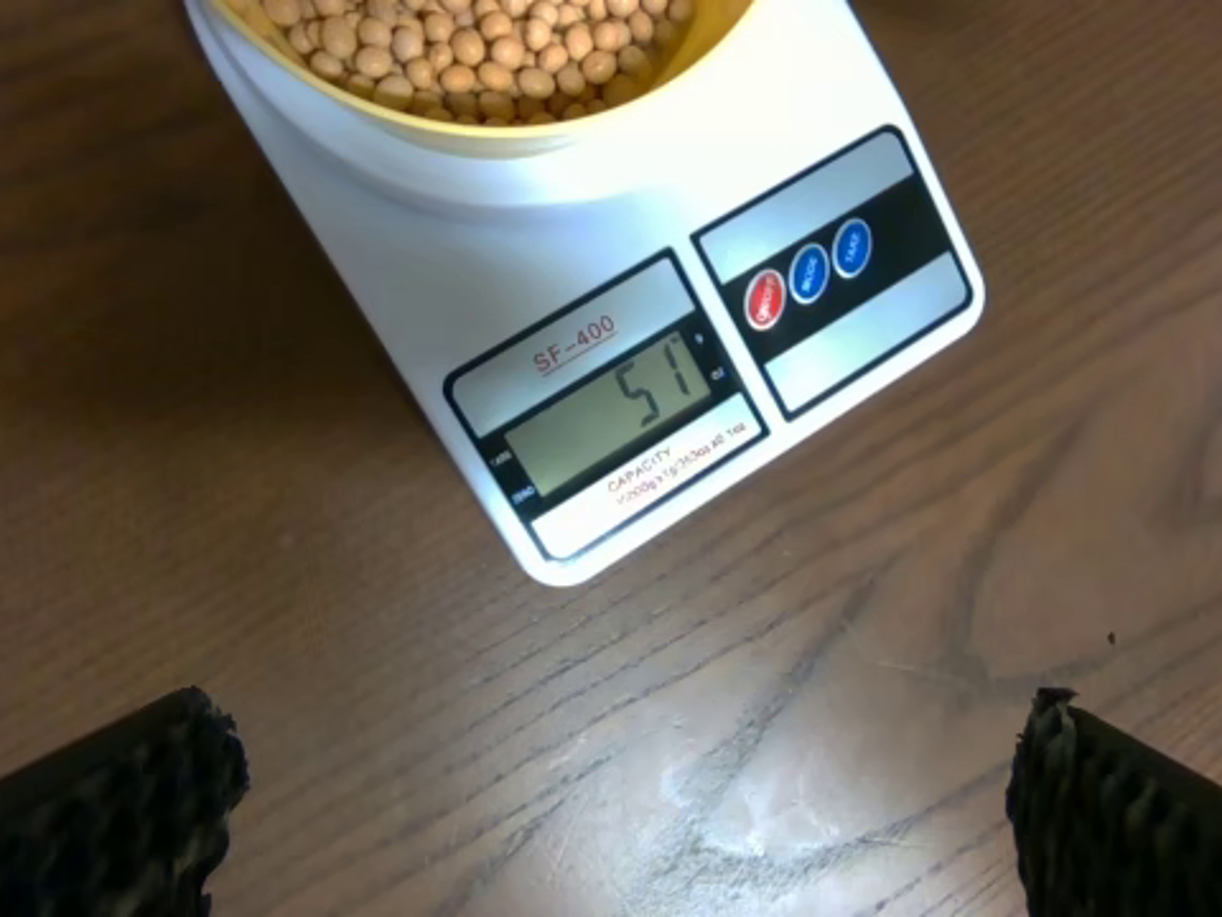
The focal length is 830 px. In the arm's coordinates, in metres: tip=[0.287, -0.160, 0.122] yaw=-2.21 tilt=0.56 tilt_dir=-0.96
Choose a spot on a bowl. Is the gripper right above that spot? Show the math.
Bowl: pixel (462, 113)
Spot straight below the gripper: (536, 616)
Gap right in the image ≈ -0.022 m
Gap up in the image ≈ 0.110 m
Image right, in the arm's axes = (cos(yaw), sin(yaw)) = (cos(-2.21), sin(-2.21)) = (-0.597, -0.803)
Image up, in the arm's axes = (-sin(yaw), cos(yaw)) = (0.803, -0.597)
Move = gap right × image right + gap up × image up = -0.022 × (-0.597, -0.803) + 0.110 × (0.803, -0.597) = (0.101, -0.048) m
Goal = tip + move = (0.287, -0.160) + (0.101, -0.048) = (0.388, -0.208) m
Length of the move = √(0.101² + (-0.048)²) = 0.112 m
Lined up (within 0.02 m)? 0.112 ≥ 0.02, so no
